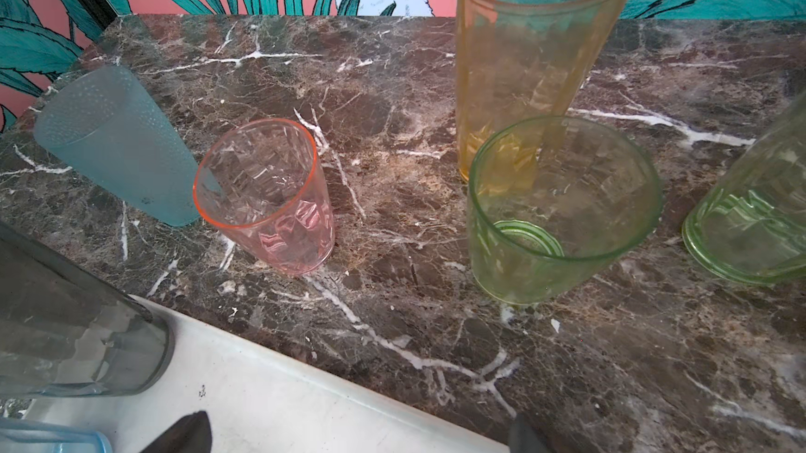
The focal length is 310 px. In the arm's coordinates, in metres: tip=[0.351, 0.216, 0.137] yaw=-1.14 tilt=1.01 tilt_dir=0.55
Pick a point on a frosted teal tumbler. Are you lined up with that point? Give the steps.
Frosted teal tumbler: pixel (103, 126)
Spot straight below the gripper: (391, 441)
Error right in the image ≈ -0.173 m
Error up in the image ≈ 0.175 m
Image right, in the arm's axes = (cos(yaw), sin(yaw)) = (cos(-1.14), sin(-1.14)) = (0.418, -0.909)
Image up, in the arm's axes = (-sin(yaw), cos(yaw)) = (0.909, 0.418)
Move = error right × image right + error up × image up = -0.173 × (0.418, -0.909) + 0.175 × (0.909, 0.418) = (0.087, 0.230) m
New position = tip + move = (0.351, 0.216) + (0.087, 0.230) = (0.438, 0.446) m
Distance to move = √(0.087² + 0.230²) = 0.246 m
Lined up (within 0.02 m)? 0.246 ≥ 0.02, so no
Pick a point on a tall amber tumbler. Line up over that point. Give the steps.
Tall amber tumbler: pixel (535, 20)
Spot straight below the gripper: (391, 441)
Error right in the image ≈ 0.090 m
Error up in the image ≈ 0.155 m
Image right, in the arm's axes = (cos(yaw), sin(yaw)) = (cos(-1.14), sin(-1.14)) = (0.418, -0.909)
Image up, in the arm's axes = (-sin(yaw), cos(yaw)) = (0.909, 0.418)
Move = error right × image right + error up × image up = 0.090 × (0.418, -0.909) + 0.155 × (0.909, 0.418) = (0.179, -0.017) m
New position = tip + move = (0.351, 0.216) + (0.179, -0.017) = (0.530, 0.199) m
Distance to move = √(0.179² + (-0.017)²) = 0.180 m
Lined up already (within 0.02 m)? 0.180 ≥ 0.02, so no
